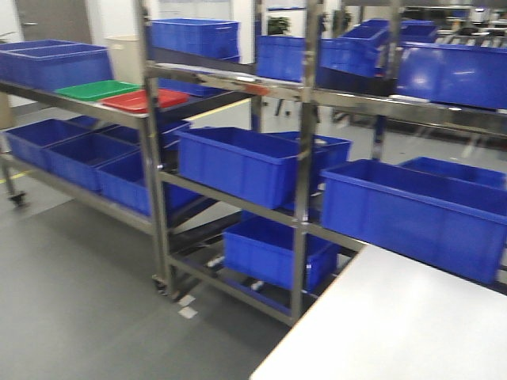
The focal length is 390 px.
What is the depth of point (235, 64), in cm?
188.2
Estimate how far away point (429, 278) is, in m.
0.871
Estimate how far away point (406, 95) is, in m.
1.287
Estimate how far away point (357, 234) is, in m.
1.086
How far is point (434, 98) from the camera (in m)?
1.250
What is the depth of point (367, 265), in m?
0.917
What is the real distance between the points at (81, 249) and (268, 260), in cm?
133.4
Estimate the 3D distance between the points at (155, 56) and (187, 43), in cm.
35.0
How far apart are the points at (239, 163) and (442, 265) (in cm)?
65.9
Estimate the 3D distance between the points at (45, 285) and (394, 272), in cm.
173.0
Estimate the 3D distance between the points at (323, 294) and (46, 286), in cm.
162.3
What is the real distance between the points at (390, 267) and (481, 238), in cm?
22.2
